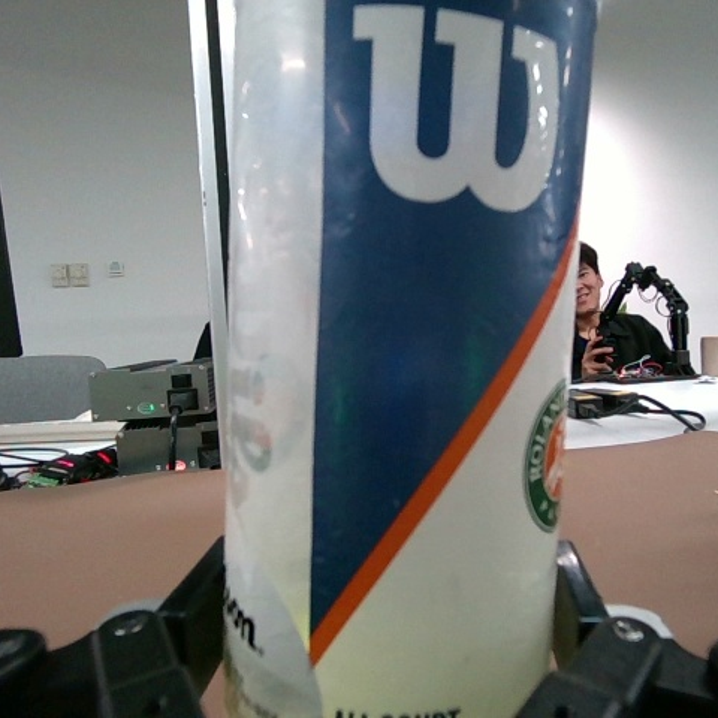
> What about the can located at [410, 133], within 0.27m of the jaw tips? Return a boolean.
true
